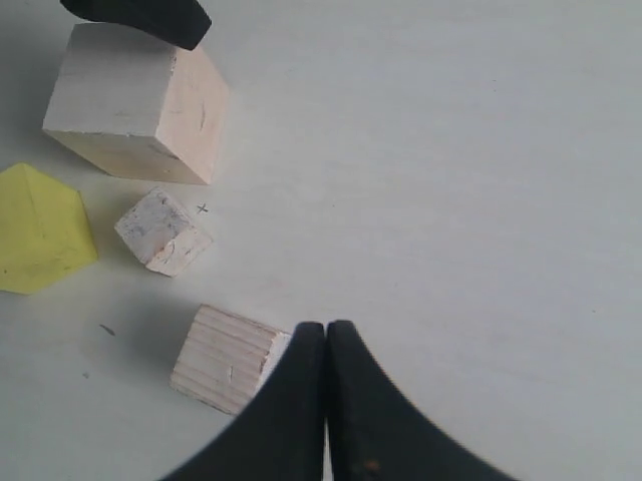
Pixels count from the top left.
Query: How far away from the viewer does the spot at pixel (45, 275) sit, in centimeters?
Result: 35.2 centimeters or so.
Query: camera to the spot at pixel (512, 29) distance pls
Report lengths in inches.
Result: 14.0 inches, roughly.
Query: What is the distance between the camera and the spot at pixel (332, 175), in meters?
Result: Around 0.349 meters.
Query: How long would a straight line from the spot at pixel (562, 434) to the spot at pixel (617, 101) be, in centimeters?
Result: Just about 21.1 centimeters.
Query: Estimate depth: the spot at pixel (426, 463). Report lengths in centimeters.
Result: About 6.3 centimeters from the camera.
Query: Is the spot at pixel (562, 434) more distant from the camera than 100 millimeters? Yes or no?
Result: yes
